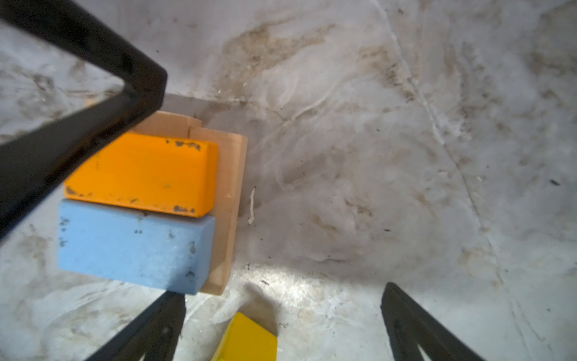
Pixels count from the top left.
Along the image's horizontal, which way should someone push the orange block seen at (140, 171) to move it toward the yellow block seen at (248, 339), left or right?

right

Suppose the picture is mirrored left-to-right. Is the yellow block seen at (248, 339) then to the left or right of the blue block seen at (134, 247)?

left

